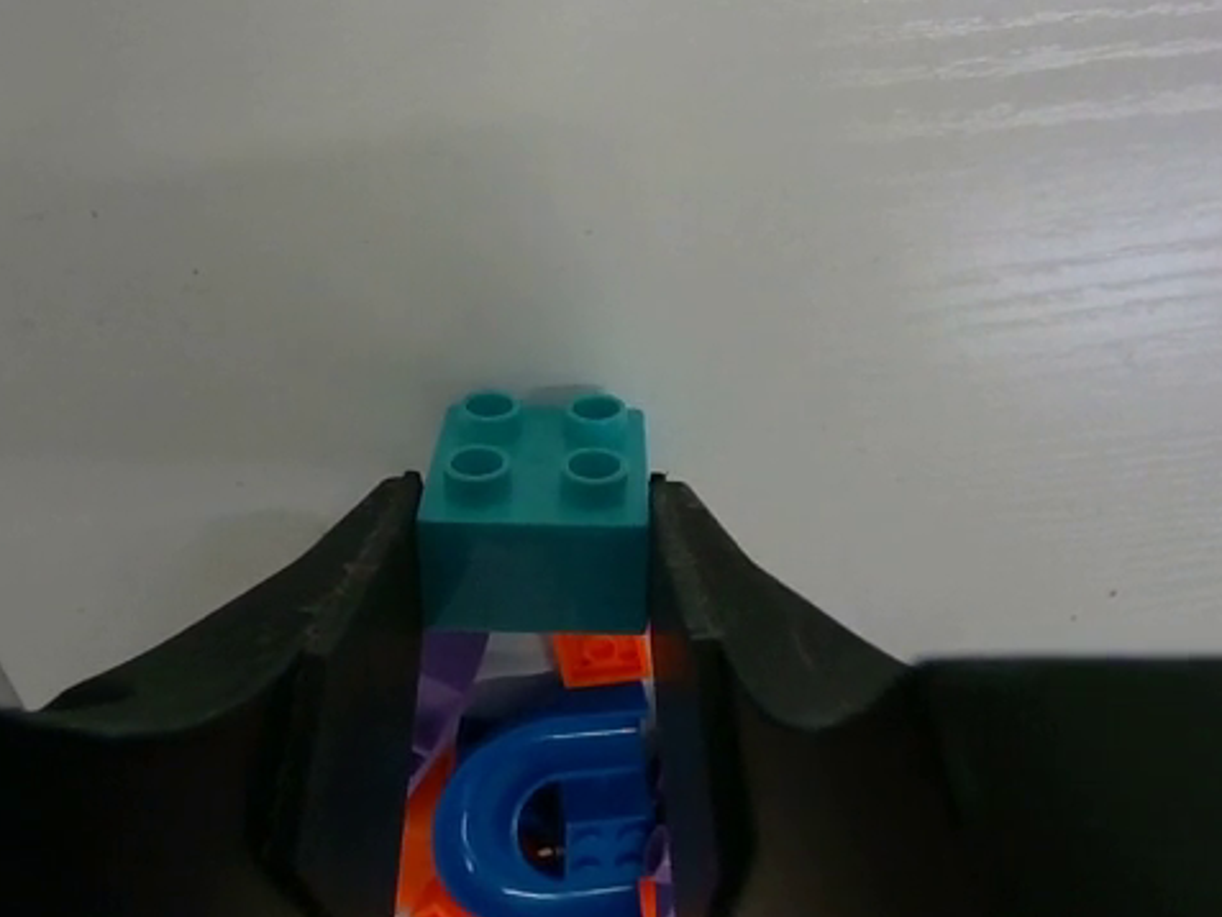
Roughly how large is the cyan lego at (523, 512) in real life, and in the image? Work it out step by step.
True size ≈ 2.9 cm
Edges: (421, 512), (646, 512)
Size in pixels = 646 − 421 = 225 px
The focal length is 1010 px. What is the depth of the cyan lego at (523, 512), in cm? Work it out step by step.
Distance = focal length × true size ÷ size in pixels = 1010 × 2.9 ÷ 225 = 13.0 cm
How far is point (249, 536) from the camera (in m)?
0.172
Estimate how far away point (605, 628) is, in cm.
13.6
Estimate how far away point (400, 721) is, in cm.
12.0
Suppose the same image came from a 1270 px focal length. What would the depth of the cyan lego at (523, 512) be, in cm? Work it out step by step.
Distance = focal length × true size ÷ size in pixels = 1270 × 2.9 ÷ 225 = 16.4 cm
